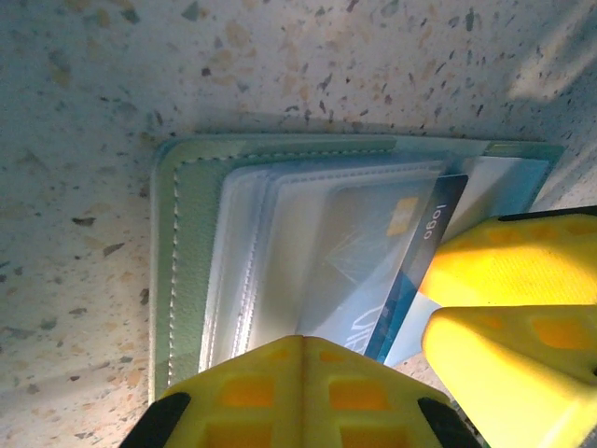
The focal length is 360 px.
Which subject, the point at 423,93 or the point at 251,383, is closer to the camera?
the point at 251,383

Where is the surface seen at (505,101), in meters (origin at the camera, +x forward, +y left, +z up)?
(0.113, -0.065, 0.038)

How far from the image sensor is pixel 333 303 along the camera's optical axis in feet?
0.336

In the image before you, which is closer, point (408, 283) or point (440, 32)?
point (440, 32)

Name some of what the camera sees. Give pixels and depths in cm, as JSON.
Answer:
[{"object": "card", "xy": [415, 271], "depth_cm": 12.2}]

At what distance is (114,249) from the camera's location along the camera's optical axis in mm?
66

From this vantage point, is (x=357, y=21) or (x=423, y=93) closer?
(x=357, y=21)

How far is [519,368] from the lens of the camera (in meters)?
0.078

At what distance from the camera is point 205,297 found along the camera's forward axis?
0.079 metres

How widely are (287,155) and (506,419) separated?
0.254ft

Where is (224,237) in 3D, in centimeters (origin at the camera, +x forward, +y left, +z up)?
(7.4, 1.5, -0.3)

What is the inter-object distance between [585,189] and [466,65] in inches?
6.81

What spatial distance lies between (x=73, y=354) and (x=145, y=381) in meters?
0.021

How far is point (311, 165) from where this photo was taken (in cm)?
7.7

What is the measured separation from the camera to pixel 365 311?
11.5 centimetres

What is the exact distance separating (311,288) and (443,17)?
0.071 meters

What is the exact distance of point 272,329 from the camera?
92 millimetres

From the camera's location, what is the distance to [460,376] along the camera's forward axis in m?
0.091
